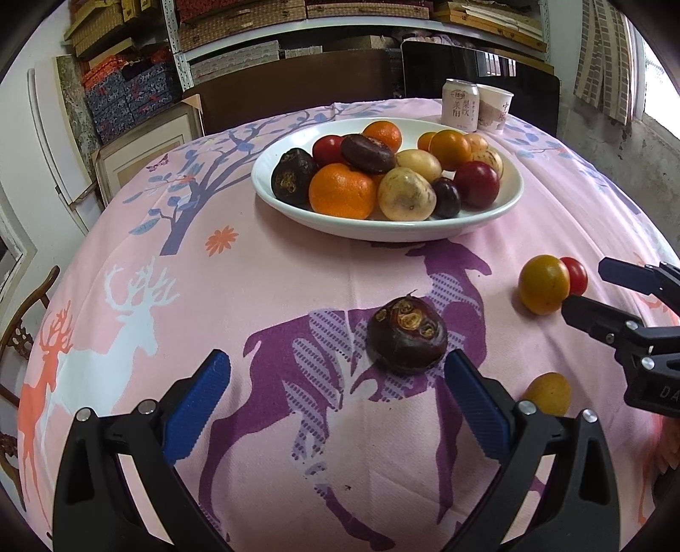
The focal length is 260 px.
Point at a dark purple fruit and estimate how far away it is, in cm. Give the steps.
Location: (407, 336)
Opposite edges: (378, 359), (436, 312)
Apparent span = sqrt((436 - 378)**2 + (359 - 312)**2) = 75 px
Real span ~ 3.6 cm
Distance from the camera = focal length * real span / apparent span = 260 * 3.6 / 75 = 12.5 cm
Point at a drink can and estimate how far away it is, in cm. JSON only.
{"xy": [459, 94], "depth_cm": 30.2}
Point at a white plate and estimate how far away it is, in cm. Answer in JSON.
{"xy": [435, 229], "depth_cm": 13.9}
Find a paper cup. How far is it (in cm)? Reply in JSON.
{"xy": [494, 100], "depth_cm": 29.6}
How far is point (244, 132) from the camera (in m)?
0.417
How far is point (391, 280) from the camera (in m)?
0.163
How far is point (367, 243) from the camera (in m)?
0.185
